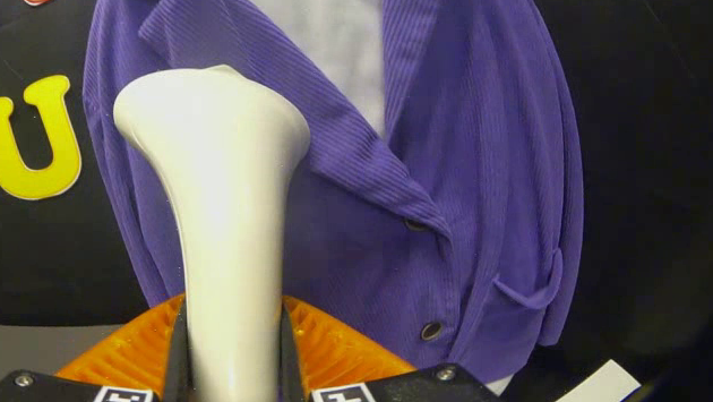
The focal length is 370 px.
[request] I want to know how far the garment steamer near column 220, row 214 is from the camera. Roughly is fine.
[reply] 12 centimetres.
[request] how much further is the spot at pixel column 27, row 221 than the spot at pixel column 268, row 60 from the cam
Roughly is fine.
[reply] 44 centimetres.
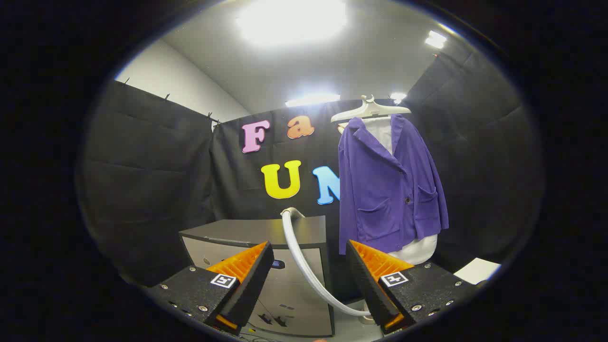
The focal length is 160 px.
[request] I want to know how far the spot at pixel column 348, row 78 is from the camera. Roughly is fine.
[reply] 211 centimetres.
